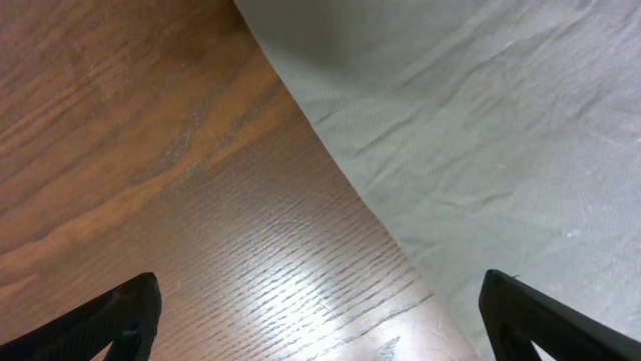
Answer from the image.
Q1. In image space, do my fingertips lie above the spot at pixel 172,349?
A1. Yes.

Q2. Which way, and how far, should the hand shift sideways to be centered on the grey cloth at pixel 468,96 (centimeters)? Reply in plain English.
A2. 8.8 cm right, approximately.

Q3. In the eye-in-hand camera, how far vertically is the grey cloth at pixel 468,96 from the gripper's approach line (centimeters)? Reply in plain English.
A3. Jog 3.6 cm up.

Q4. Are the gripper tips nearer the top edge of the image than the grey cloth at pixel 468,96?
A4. No.

